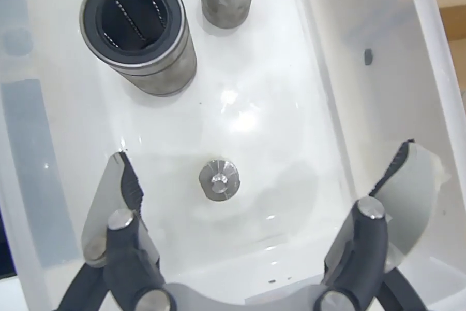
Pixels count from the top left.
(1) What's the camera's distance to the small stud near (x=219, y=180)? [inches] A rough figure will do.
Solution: The camera is 6 inches from the small stud near (x=219, y=180).
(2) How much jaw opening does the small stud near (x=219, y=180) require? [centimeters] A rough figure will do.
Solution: That'd be about 2 centimeters.
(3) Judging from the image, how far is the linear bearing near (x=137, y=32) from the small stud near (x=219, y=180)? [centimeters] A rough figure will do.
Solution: About 11 centimeters, straight-line.
